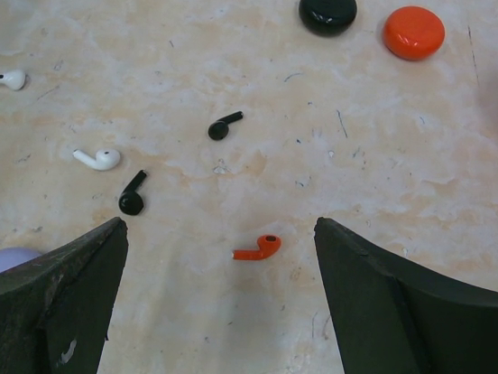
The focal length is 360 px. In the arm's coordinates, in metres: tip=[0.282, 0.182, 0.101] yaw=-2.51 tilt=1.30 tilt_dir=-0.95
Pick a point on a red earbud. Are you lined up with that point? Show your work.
Red earbud: at (262, 247)
Going straight down, the gripper lands at: (219, 263)
Offset right in the picture ≈ 0.027 m
Offset up in the picture ≈ 0.010 m
Picture right, in the arm's axes = (cos(yaw), sin(yaw)) = (cos(-2.51), sin(-2.51)) = (-0.807, -0.590)
Picture up, in the arm's axes = (-sin(yaw), cos(yaw)) = (0.590, -0.807)
Move = offset right * picture right + offset up * picture up = 0.027 * (-0.807, -0.590) + 0.010 * (0.590, -0.807) = (-0.016, -0.024) m
Goal = tip + move = (0.282, 0.182) + (-0.016, -0.024) = (0.266, 0.158) m
Distance to move = sqrt((-0.016)^2 + (-0.024)^2) = 0.029 m
Lined up (within 0.02 m)? 0.029 >= 0.02, so no
